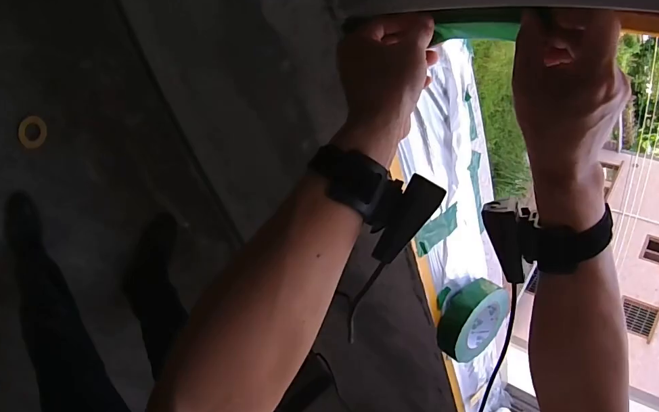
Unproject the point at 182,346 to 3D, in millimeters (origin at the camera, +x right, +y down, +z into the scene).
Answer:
(-95, 91, 246)

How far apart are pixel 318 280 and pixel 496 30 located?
26.4cm

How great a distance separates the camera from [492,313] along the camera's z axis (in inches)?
23.47

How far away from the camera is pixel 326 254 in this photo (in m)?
0.277

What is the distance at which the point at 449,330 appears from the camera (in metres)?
0.556

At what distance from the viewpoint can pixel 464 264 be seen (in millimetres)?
558

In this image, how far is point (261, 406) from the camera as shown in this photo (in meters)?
0.258

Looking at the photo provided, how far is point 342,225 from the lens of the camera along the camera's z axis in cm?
28.4

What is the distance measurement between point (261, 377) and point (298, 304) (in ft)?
0.181

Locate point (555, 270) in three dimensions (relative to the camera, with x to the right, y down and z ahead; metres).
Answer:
(0.168, 0.050, 0.277)

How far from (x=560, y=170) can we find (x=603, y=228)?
0.060 metres

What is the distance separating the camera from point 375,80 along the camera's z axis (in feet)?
0.973

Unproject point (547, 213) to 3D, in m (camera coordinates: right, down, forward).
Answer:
(0.157, 0.007, 0.272)

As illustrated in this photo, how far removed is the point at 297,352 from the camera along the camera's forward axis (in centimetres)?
27.7

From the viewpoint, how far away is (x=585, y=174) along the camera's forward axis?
251 mm
